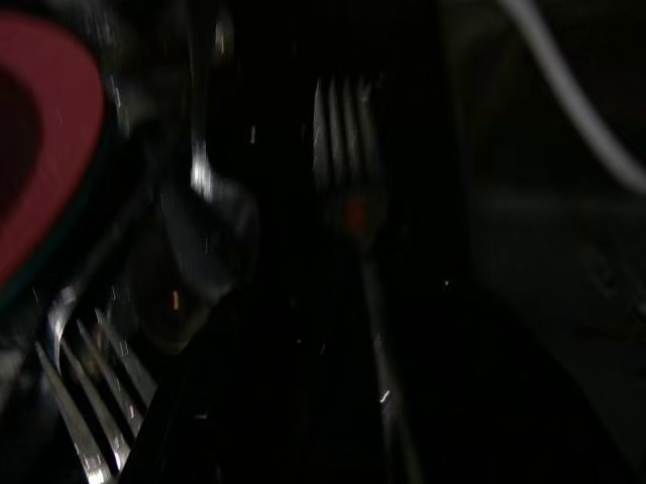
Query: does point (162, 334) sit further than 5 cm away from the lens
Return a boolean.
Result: True
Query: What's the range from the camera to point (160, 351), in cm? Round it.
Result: Point (160, 351) sits about 12 cm away.
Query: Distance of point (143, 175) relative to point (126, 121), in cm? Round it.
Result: It comes to 3 cm.
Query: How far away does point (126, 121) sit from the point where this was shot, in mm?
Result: The depth is 158 mm.
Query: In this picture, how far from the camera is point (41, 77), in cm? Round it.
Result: The depth is 17 cm.
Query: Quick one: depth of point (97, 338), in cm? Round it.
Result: Depth: 12 cm.
